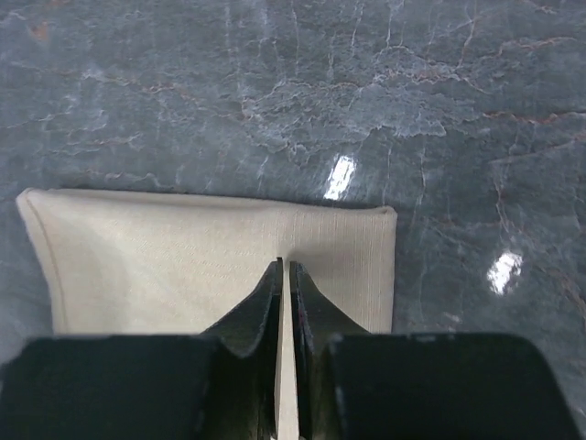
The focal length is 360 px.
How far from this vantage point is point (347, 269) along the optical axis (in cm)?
16.7

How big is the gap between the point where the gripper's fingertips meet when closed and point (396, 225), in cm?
5.2

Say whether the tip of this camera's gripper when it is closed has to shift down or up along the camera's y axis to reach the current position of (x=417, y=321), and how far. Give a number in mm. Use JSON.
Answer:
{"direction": "down", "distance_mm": 25}

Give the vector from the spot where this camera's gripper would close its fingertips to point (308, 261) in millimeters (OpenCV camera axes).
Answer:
(10, -1, 24)

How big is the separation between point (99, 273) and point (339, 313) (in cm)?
19.9

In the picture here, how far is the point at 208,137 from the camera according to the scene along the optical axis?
19.3 cm

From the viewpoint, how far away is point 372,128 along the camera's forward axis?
6.15 inches

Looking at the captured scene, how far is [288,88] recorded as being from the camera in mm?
169

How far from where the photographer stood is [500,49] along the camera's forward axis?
132 mm

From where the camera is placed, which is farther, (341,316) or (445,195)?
(445,195)

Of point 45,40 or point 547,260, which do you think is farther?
point 45,40

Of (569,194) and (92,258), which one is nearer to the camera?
(569,194)

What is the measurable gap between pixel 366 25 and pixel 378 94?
0.029m

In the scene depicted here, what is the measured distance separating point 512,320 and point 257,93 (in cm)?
15.2

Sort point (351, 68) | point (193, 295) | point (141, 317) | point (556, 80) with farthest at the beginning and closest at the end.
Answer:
point (141, 317)
point (193, 295)
point (351, 68)
point (556, 80)

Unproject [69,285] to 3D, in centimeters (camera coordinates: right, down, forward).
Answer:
(-15.5, 4.5, 24.8)

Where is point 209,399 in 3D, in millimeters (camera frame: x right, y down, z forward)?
(-7, 16, 31)

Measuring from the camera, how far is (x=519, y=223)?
13.8cm

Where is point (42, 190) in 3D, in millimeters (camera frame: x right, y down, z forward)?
(-168, -21, 240)

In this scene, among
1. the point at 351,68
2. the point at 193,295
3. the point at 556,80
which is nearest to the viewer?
the point at 556,80

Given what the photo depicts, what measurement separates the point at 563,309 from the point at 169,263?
18.7 centimetres

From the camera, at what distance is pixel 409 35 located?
0.471 feet

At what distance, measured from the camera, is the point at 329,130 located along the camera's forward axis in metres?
0.165

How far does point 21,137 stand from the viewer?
264 millimetres

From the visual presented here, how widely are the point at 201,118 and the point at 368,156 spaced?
0.093 m

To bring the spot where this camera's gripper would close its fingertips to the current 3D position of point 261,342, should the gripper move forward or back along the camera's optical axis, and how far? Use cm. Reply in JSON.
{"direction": "back", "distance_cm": 7.5}

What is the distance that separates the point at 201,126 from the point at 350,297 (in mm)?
119
